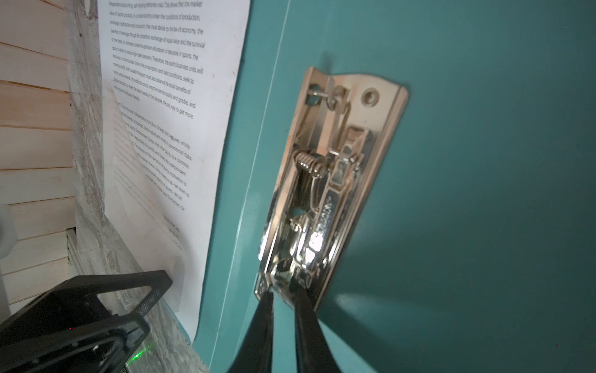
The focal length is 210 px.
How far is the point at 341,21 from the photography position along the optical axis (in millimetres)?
74

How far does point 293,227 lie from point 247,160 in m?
0.04

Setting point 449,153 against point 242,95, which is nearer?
point 449,153

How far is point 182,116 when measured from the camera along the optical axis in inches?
5.54

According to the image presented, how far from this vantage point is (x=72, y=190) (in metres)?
0.44

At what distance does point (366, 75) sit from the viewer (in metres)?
0.07

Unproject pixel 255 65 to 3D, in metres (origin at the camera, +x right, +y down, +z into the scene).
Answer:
(-0.014, -0.052, 0.099)

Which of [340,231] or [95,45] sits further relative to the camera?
[95,45]

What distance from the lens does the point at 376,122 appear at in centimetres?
7.1

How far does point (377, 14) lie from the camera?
0.07 meters

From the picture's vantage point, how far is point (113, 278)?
16.8 centimetres

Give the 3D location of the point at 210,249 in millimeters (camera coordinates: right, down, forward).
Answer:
(-49, 41, 140)

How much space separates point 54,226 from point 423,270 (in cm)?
65.0

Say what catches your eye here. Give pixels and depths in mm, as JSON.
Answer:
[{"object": "metal clip", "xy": [335, 181], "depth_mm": 78}]

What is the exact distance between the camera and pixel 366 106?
0.07 metres

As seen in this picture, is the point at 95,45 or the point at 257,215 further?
the point at 95,45

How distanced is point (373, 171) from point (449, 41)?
0.129 ft

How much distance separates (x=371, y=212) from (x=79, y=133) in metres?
0.42
